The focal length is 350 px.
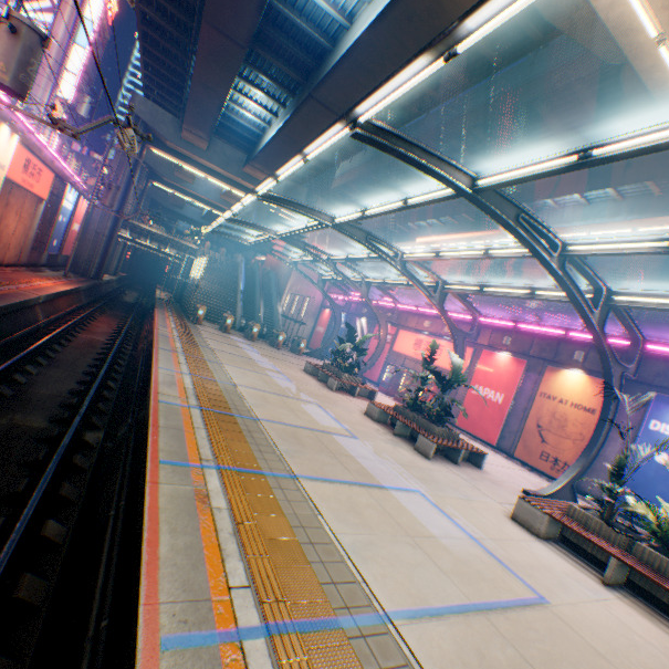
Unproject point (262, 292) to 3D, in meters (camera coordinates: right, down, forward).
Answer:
(-7.21, -4.17, 35.59)

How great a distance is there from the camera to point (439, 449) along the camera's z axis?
12.3 meters

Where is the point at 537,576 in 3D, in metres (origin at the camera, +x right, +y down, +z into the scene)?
(3.51, 4.18, 6.02)

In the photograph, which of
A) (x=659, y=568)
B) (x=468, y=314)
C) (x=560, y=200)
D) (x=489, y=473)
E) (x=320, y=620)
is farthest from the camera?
(x=560, y=200)

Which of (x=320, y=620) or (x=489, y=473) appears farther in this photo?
(x=489, y=473)

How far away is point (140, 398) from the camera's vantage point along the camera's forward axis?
9447 millimetres

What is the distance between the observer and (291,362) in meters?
22.4

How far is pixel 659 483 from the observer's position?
11449 mm

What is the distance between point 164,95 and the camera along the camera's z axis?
27.4 meters

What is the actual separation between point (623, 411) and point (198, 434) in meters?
14.7

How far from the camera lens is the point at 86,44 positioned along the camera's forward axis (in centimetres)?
4554

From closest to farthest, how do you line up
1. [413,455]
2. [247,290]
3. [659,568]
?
[659,568] → [413,455] → [247,290]

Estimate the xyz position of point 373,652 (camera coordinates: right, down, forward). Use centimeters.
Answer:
(38, 310, 339)

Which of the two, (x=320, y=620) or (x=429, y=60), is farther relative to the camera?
(x=429, y=60)

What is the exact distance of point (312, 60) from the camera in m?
18.2

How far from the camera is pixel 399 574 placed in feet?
15.5

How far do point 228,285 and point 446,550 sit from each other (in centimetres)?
3213

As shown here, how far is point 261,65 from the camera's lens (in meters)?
20.3

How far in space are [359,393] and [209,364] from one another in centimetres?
824

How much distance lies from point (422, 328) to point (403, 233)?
17571 mm

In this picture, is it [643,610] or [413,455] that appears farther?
[413,455]

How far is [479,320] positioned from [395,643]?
17.0 metres

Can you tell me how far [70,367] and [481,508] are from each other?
1290 centimetres
